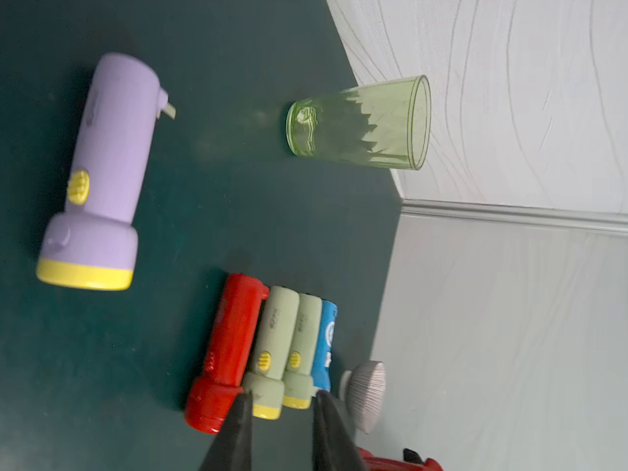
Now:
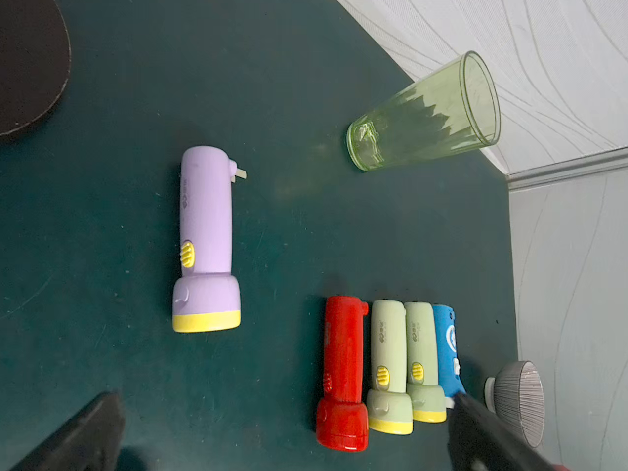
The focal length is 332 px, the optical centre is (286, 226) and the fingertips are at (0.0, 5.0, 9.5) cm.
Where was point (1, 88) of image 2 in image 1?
out of view
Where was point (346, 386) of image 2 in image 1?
[227, 368]
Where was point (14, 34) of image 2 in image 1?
out of view
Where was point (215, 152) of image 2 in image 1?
[145, 72]
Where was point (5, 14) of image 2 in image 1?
out of view
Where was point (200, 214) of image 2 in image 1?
[108, 140]
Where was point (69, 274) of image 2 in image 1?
out of view
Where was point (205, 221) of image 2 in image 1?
[112, 151]
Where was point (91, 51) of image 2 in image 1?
out of view
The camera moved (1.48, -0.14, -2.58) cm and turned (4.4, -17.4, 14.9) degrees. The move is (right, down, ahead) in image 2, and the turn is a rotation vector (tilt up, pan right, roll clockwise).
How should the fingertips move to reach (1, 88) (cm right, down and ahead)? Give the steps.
Same point in image 1: out of view, so can't triangulate
Depth by eye ≈ 17.7 cm
Right of the camera ≈ -15.2 cm
Down from the camera ≈ -6.9 cm
From the fingertips = (right, down, depth) - fingertips = (-15.2, -6.9, 17.7) - (0.0, 5.0, 9.5) = (-15.2, -11.9, 8.2) cm
Is that point where the fingertips would close? no
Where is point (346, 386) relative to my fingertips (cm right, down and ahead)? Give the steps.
Same point in image 1: (227, 368)
Lens distortion: small
With the camera's turn undone = (227, 368) rotated by (-4.4, 17.4, -14.9) degrees = (371, 398)
Parallax in x = 371 - 346 = 25 px
Pixels from centre = 371 - 286 = 85 px
Depth = (focal length × move right - pixels from centre × move ahead) / parallax = (332 × 1.48 - 85 × (-2.58)) / 25 = (491.36 - (-219.3)) / 25 = 710.66 / 25 = 28.4 cm
Right of the camera ≈ 5.1 cm
Down from the camera ≈ 12.8 cm
From the fingertips = (right, down, depth) - fingertips = (5.1, 12.8, 28.4) - (0.0, 5.0, 9.5) = (5.1, 7.8, 18.9) cm
Is that point where the fingertips would close? no
